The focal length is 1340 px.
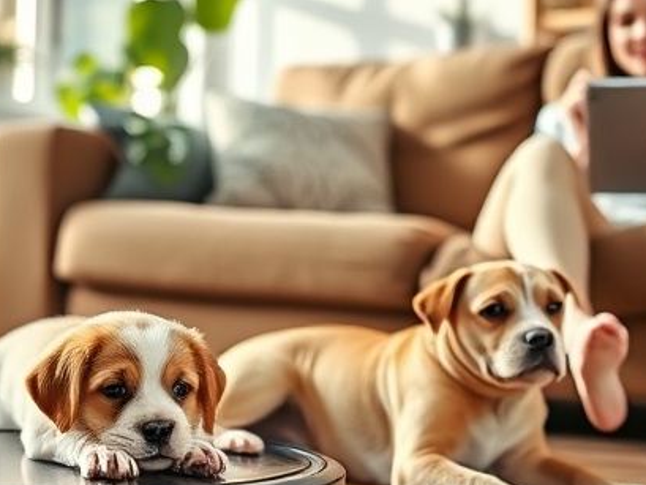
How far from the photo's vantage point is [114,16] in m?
5.49

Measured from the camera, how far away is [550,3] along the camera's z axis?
15.5 ft

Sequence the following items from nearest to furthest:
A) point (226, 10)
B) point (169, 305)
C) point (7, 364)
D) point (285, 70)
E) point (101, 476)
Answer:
point (101, 476) → point (7, 364) → point (169, 305) → point (285, 70) → point (226, 10)

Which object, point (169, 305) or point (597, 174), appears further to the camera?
point (169, 305)

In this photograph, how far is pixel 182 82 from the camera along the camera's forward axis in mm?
5729

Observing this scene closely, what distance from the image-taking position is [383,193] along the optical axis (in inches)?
124

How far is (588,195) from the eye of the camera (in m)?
2.36

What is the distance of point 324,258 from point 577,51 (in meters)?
0.93

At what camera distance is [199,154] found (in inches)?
126

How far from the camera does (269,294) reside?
261cm

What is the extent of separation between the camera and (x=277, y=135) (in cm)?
316

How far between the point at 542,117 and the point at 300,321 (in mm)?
687

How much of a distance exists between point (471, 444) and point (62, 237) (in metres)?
1.49

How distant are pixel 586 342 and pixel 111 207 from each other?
1.44m

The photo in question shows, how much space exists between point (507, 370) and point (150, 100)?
3950 mm

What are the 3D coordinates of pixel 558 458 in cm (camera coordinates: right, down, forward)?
(29, 27, 165)

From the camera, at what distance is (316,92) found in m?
3.51

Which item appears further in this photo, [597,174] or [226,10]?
[226,10]

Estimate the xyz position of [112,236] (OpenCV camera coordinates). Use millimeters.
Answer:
(-438, -13, 2799)

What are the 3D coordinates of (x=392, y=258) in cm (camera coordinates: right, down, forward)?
(13, 3, 245)

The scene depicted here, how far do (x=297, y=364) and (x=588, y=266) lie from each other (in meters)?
0.68

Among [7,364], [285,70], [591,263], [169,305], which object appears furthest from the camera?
[285,70]
